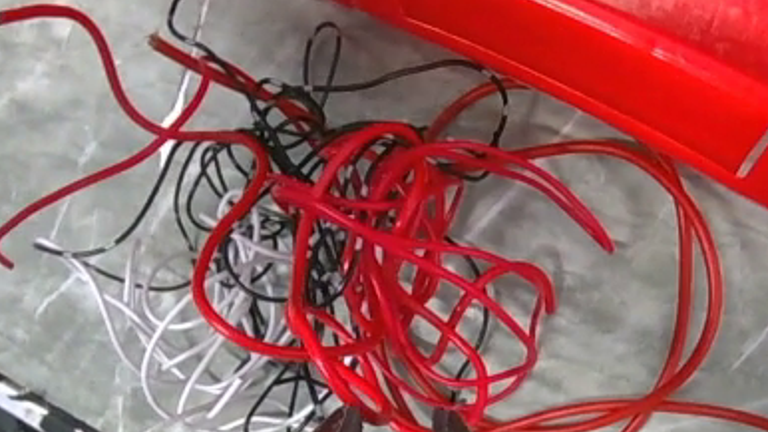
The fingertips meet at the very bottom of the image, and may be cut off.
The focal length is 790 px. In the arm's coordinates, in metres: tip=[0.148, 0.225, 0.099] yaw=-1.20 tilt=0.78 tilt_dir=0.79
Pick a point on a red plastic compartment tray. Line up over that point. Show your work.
Red plastic compartment tray: at (741, 6)
Spot straight below the gripper: (514, 343)
Error right in the image ≈ 0.056 m
Error up in the image ≈ 0.088 m
Image right, in the arm's axes = (cos(yaw), sin(yaw)) = (cos(-1.20), sin(-1.20)) = (0.362, -0.932)
Image up, in the arm's axes = (-sin(yaw), cos(yaw)) = (0.932, 0.362)
Move = error right × image right + error up × image up = 0.056 × (0.362, -0.932) + 0.088 × (0.932, 0.362) = (0.102, -0.020) m
Target = tip + move = (0.148, 0.225) + (0.102, -0.020) = (0.250, 0.205) m
Length of the move = √(0.102² + (-0.020)²) = 0.104 m
Lined up to begin with (within 0.02 m)? 0.104 ≥ 0.02, so no
